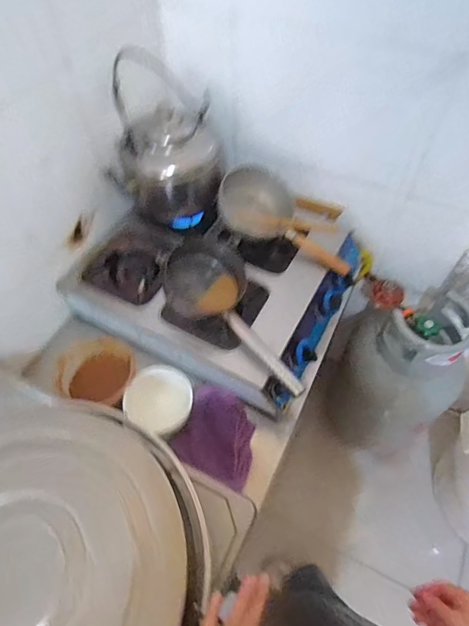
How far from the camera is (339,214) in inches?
40.83

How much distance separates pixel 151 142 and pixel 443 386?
36.25 inches

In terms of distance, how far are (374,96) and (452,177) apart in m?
0.239

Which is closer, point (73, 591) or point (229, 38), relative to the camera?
point (73, 591)

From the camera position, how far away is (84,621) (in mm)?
462

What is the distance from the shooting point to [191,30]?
0.840 meters

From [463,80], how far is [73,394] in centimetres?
96.0

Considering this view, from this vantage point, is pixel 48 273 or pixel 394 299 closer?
pixel 48 273

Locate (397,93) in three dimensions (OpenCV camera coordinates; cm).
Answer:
(32.3, -43.5, 82.1)

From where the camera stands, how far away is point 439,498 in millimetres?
1274

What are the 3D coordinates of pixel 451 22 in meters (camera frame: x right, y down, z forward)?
(0.372, -0.498, 0.711)

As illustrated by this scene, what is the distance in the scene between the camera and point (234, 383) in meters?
0.833

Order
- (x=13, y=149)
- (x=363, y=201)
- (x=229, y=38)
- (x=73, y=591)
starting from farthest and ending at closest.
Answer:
(x=363, y=201) > (x=229, y=38) > (x=13, y=149) > (x=73, y=591)

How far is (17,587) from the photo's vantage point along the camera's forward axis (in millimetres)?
480

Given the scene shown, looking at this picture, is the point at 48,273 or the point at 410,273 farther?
the point at 410,273

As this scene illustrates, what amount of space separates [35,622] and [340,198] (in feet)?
3.230

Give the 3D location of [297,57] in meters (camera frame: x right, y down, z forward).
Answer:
(0.131, -0.529, 0.858)

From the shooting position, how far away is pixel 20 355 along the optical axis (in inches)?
32.73

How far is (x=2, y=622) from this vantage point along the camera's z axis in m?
0.460

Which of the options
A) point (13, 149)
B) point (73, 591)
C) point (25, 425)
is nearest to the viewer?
point (73, 591)

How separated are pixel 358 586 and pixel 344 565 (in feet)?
0.250

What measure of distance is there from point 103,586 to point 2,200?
0.654m

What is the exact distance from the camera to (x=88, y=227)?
0.920m
